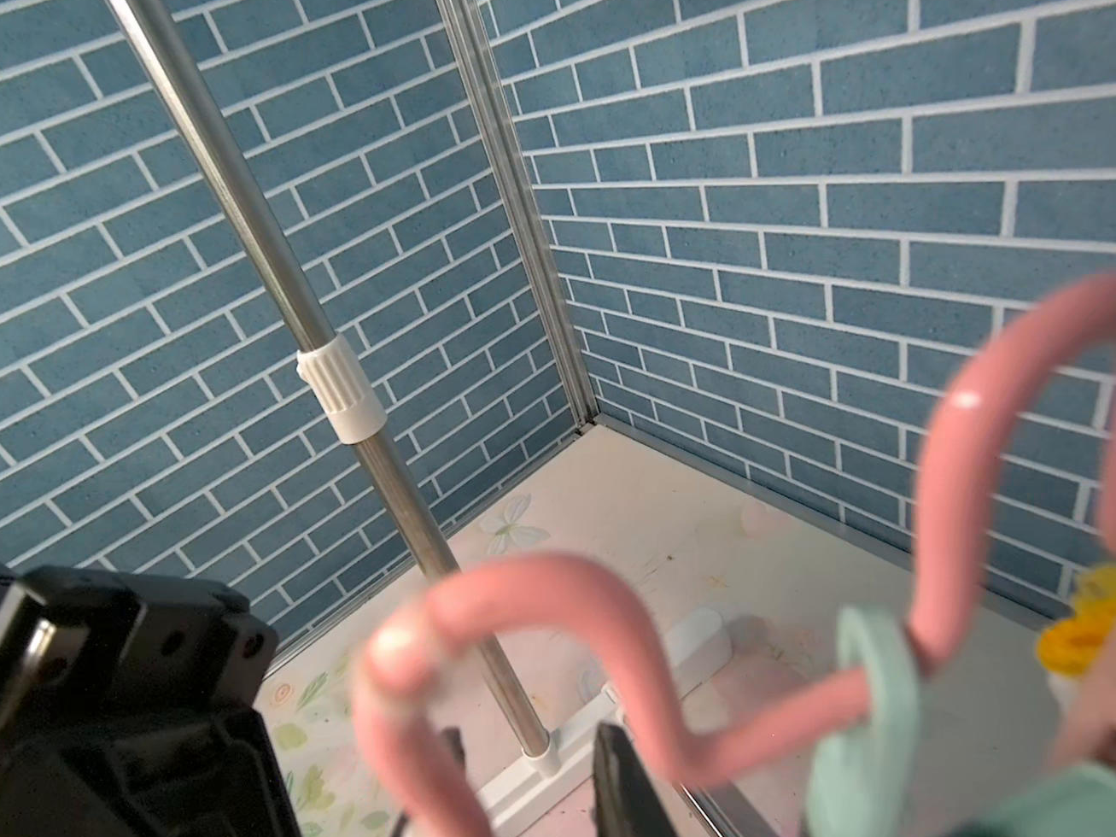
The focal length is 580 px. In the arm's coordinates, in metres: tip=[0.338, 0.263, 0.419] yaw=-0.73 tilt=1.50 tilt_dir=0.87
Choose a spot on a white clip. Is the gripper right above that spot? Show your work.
White clip: at (329, 366)
Where the gripper would land: (519, 751)
Error right in the picture ≈ -0.104 m
Error up in the picture ≈ 0.208 m
Picture right, in the arm's axes = (cos(yaw), sin(yaw)) = (cos(-0.73), sin(-0.73)) = (0.745, -0.667)
Picture up, in the arm's axes = (-sin(yaw), cos(yaw)) = (0.667, 0.745)
Move = error right · picture right + error up · picture up = -0.104 · (0.745, -0.667) + 0.208 · (0.667, 0.745) = (0.061, 0.224) m
New position = tip + move = (0.338, 0.263) + (0.061, 0.224) = (0.399, 0.487) m
Distance to move = √(0.061² + 0.224²) = 0.232 m
Lined up (within 0.02 m)? 0.232 ≥ 0.02, so no
